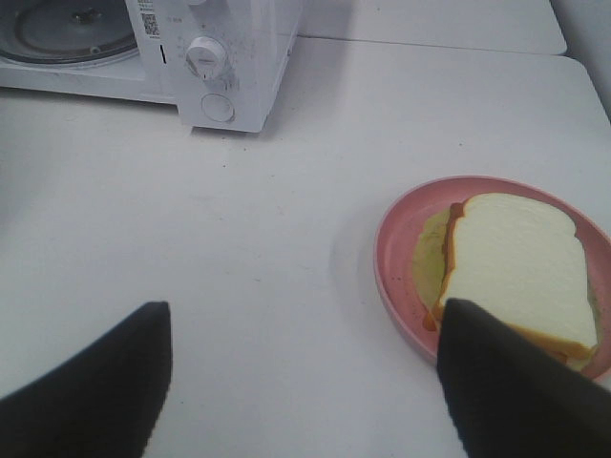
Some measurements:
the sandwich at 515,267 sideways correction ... right: 163mm
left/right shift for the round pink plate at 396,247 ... right: 88mm
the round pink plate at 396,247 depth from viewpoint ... 427mm
